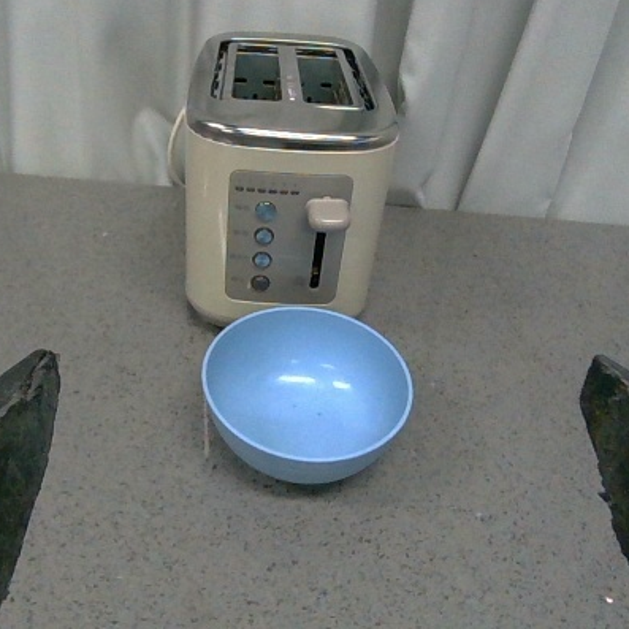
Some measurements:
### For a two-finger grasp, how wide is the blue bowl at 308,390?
About 13.1 cm

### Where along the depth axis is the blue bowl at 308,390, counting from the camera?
About 46.2 cm

